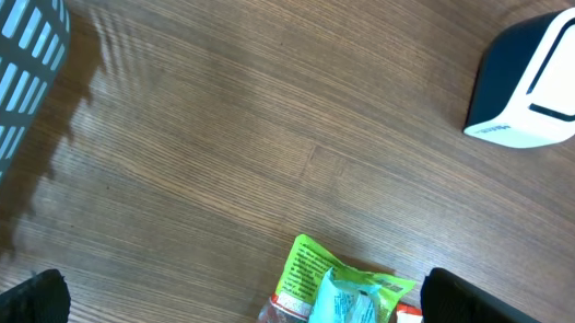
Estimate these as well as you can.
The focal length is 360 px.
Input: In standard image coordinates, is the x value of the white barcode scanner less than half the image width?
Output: No.
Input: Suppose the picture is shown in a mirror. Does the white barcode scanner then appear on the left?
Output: Yes.
